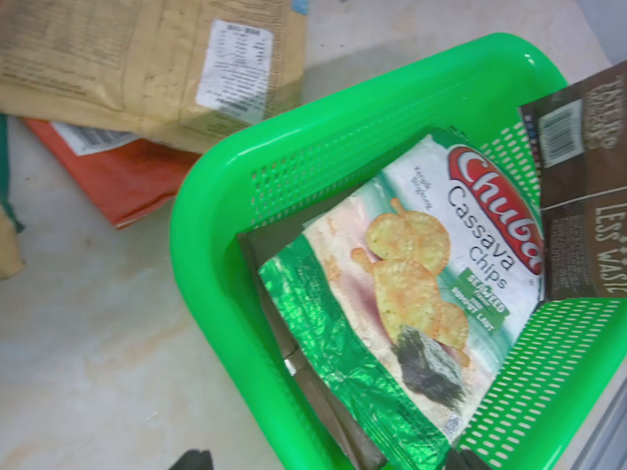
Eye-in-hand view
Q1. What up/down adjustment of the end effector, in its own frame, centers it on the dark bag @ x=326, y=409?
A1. 9.1 cm down.

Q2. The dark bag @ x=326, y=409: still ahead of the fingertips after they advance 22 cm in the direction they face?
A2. No.

